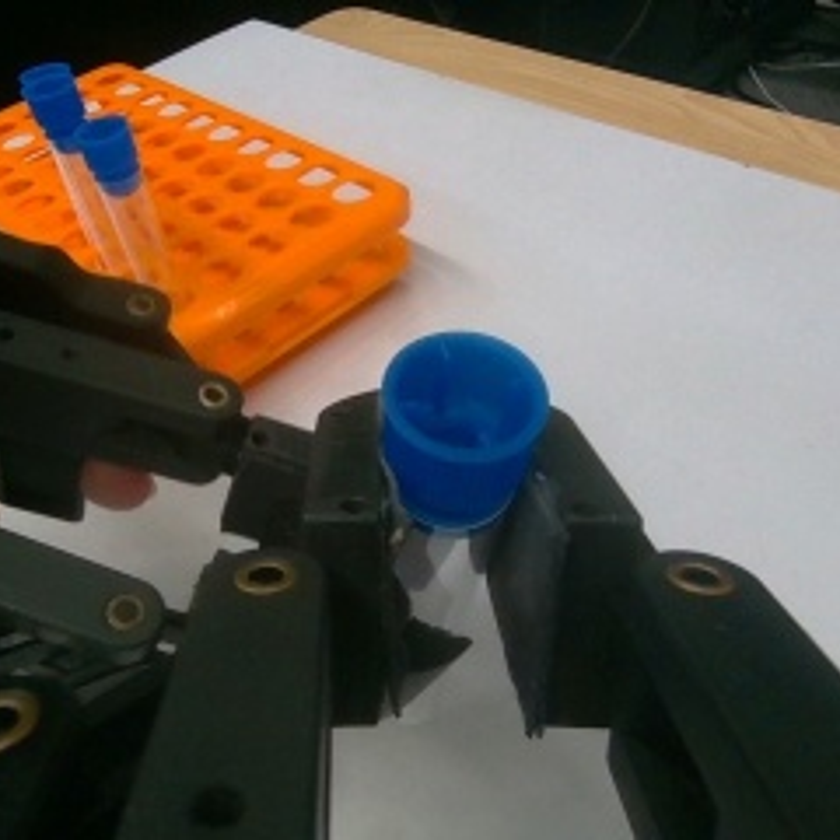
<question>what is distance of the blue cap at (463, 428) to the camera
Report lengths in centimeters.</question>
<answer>Estimated at 9.5 cm.</answer>
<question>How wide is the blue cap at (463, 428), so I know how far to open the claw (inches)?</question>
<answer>I'd say 0.7 in.</answer>
